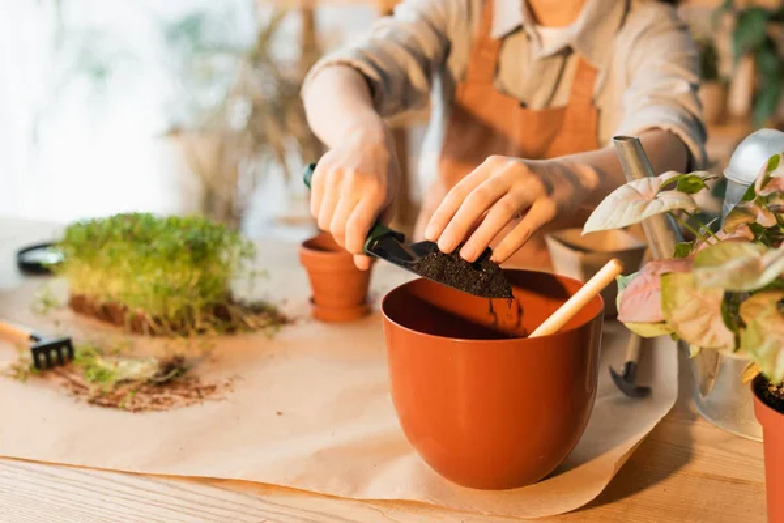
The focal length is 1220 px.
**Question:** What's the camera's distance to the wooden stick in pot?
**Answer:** 99.7 centimetres.

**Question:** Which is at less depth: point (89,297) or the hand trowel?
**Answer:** The hand trowel.

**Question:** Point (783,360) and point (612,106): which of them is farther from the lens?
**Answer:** Point (612,106).

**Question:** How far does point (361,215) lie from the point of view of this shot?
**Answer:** 118.6 centimetres.

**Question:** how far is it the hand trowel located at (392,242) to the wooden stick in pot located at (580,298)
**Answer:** 23.8 centimetres.

